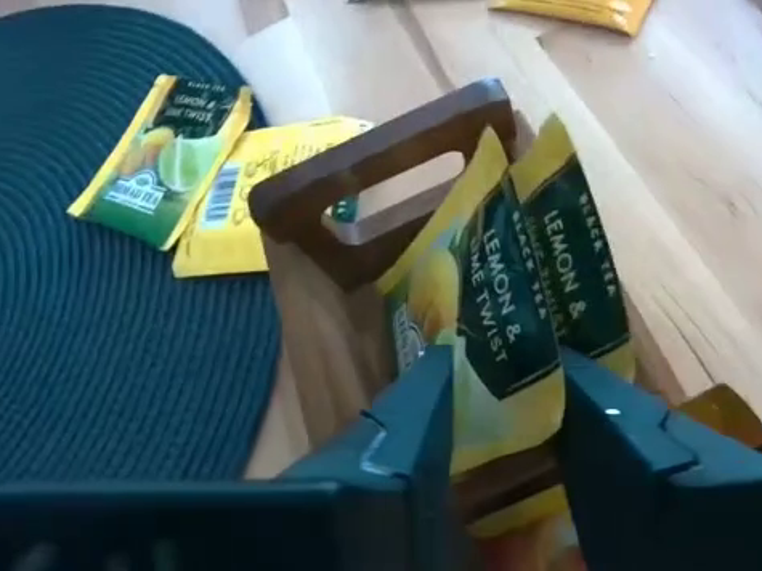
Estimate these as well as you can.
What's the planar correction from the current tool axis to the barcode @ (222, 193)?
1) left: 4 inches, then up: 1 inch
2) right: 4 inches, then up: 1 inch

1) left: 4 inches, then up: 1 inch

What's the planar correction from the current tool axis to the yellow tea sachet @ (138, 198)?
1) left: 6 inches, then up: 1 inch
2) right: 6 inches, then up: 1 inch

1) left: 6 inches, then up: 1 inch

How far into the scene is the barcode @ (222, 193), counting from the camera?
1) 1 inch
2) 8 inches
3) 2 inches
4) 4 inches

2) 8 inches

